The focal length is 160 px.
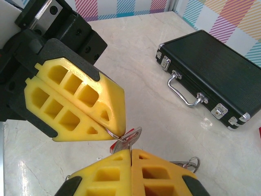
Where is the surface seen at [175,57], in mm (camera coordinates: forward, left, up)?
(440, -129, 113)

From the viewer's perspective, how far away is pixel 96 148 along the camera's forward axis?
1.089ft

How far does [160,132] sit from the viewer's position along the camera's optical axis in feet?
1.210

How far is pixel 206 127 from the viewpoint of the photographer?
38.9 cm

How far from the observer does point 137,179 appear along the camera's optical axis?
0.203 ft

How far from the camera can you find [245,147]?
36.9 centimetres

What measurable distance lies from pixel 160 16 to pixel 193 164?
63.0 cm

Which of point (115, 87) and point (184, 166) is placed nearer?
point (115, 87)

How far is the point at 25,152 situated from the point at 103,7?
0.613 metres

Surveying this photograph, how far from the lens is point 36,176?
0.951ft

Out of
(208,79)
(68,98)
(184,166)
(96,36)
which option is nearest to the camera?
(68,98)

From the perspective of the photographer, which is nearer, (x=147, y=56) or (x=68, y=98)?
(x=68, y=98)

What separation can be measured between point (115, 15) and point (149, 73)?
0.399m

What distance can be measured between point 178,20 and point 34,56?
0.746m

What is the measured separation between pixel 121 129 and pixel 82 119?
25 millimetres

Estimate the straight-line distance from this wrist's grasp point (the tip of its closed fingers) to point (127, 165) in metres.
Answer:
0.021

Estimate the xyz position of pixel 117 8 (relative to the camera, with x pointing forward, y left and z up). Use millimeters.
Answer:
(697, 48, 395)

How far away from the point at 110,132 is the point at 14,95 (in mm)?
67

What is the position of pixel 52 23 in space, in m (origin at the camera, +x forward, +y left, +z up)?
(0.117, 0.056, 0.055)

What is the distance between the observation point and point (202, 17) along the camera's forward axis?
0.674 m

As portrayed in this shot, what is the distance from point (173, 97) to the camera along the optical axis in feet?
1.429

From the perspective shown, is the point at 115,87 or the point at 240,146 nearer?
the point at 115,87

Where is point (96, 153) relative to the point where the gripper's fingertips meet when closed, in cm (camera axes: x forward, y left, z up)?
(23.4, 6.6, -7.7)

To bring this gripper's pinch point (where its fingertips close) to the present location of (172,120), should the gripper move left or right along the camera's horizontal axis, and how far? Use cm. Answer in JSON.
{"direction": "right", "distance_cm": 10.6}

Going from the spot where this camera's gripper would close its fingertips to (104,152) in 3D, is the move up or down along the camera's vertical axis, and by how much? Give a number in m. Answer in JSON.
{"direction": "down", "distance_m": 0.076}

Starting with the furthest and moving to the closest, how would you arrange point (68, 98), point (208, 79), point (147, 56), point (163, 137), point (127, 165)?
1. point (147, 56)
2. point (208, 79)
3. point (163, 137)
4. point (68, 98)
5. point (127, 165)

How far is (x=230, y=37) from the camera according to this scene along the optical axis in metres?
0.589
